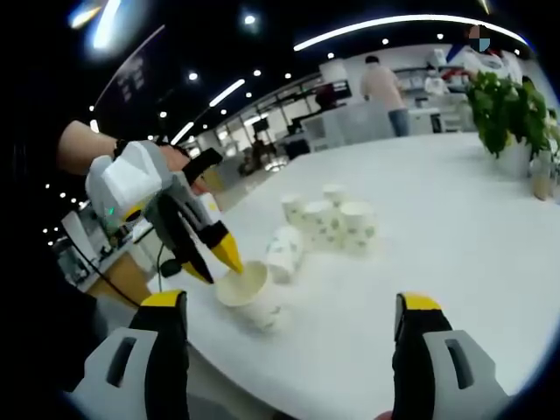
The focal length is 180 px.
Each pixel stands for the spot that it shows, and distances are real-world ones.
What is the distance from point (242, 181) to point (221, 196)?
82.7 cm

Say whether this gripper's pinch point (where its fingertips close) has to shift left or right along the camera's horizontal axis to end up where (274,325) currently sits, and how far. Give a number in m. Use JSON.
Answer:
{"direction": "left", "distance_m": 0.033}

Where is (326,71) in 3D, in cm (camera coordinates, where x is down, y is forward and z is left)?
(-386.7, 389.5, -100.6)

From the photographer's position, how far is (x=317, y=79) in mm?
4378

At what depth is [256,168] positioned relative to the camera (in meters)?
5.305

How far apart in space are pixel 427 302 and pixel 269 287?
0.161 metres

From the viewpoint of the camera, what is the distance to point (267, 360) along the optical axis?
18.0 cm

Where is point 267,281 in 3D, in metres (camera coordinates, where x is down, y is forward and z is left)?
(0.076, 0.197, 0.025)

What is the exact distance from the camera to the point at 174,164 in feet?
0.567

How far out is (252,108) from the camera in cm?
488.7

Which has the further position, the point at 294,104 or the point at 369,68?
the point at 294,104

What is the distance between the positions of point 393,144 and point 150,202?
3.253ft

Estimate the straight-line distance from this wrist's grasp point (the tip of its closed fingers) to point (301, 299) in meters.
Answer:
0.150

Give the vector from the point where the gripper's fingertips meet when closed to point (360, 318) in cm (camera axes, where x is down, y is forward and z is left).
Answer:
(7.6, 6.7, -7.8)

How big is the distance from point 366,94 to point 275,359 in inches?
100.95

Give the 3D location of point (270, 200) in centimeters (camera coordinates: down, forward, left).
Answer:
(-4.7, 68.5, 7.0)

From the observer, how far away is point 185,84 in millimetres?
2727

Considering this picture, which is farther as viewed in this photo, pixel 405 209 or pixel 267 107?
pixel 267 107

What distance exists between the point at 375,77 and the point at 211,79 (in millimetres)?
3392

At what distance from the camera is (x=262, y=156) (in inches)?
205.53

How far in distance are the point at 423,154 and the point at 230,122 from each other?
18.254 ft

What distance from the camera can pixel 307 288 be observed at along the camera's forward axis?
0.900 feet

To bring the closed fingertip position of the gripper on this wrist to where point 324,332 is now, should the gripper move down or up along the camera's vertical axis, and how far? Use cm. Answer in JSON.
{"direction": "down", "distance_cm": 9.4}

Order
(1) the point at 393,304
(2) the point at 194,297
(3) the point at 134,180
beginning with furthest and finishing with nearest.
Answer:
(2) the point at 194,297, (1) the point at 393,304, (3) the point at 134,180

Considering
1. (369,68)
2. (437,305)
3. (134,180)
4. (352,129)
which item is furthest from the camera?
(369,68)

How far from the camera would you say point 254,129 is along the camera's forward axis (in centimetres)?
465.7

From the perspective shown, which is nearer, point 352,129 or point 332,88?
point 352,129
